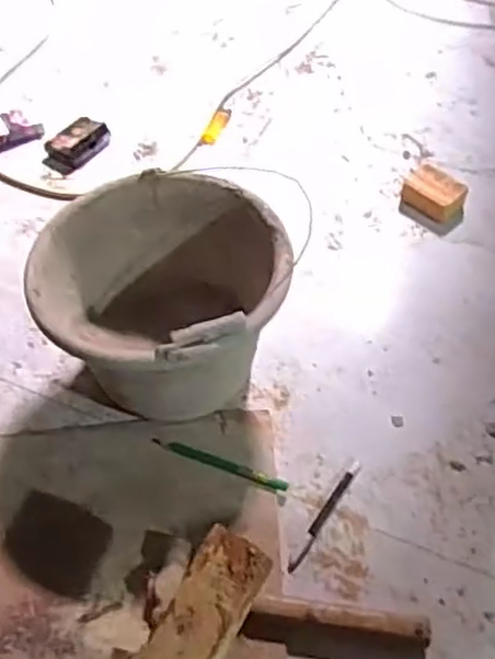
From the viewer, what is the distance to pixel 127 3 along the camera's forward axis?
1.482 metres

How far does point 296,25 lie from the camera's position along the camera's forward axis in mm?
1390

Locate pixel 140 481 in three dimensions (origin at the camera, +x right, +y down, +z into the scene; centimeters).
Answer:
(-11.5, 16.3, 78.8)

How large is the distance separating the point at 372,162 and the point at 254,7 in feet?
1.670

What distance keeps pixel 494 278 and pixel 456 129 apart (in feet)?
1.039

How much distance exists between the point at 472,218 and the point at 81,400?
0.616 metres

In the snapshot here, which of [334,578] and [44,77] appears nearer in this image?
[334,578]

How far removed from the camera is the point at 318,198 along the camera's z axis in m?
1.100

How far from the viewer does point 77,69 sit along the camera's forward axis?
4.378 feet

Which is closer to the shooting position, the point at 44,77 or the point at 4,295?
the point at 4,295

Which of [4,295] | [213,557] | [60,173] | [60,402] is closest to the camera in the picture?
[213,557]

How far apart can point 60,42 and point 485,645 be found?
1.255 metres

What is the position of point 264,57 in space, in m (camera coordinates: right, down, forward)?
(0.031, -0.502, 1.334)

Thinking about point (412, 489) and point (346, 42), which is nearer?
point (412, 489)

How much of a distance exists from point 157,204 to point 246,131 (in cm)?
35.6

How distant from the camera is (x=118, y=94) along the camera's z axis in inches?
50.38

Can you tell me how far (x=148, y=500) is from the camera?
2.588ft

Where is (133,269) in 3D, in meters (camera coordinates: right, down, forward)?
(-0.150, -0.078, 0.955)

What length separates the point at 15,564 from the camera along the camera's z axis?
2.600 feet

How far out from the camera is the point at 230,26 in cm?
139.8

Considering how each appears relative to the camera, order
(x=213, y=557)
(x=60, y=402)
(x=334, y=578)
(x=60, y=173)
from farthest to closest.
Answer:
1. (x=60, y=173)
2. (x=60, y=402)
3. (x=334, y=578)
4. (x=213, y=557)

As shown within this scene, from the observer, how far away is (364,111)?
123.8cm

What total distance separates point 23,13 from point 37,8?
0.032 m
